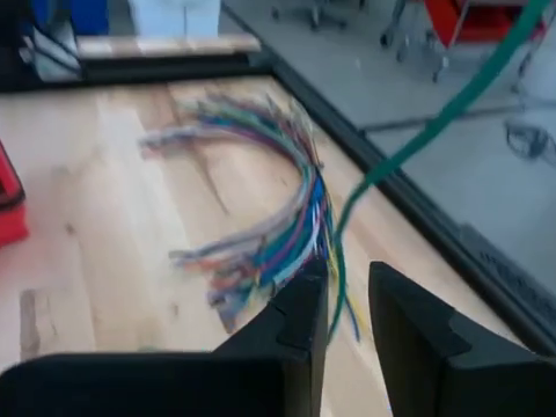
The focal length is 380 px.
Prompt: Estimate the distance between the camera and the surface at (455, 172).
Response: 73.1 inches

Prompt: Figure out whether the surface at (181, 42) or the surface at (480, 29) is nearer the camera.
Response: the surface at (181, 42)

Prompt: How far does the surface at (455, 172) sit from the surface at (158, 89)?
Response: 66.6 inches

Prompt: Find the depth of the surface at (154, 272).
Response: 13.0 inches

